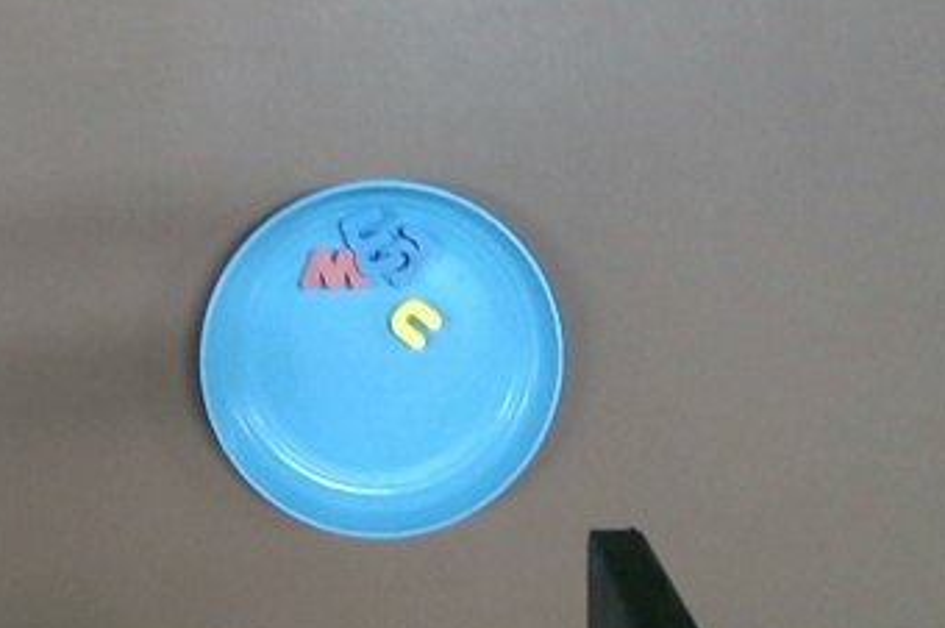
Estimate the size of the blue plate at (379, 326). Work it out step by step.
Physical size ≈ 19.8 cm
Opposite edges: (201, 359), (562, 359)
Size in the image = 562 − 201 = 361 px
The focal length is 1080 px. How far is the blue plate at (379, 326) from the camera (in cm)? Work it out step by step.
Depth = focal length × physical size ÷ size in the image = 1080 × 19.8 ÷ 361 = 59.2 cm
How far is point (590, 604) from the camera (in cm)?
14.8
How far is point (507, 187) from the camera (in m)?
0.605
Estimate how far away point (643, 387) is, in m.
0.614
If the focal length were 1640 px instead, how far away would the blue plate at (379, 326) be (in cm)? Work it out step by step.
Depth = focal length × physical size ÷ size in the image = 1640 × 19.8 ÷ 361 = 90.0 cm
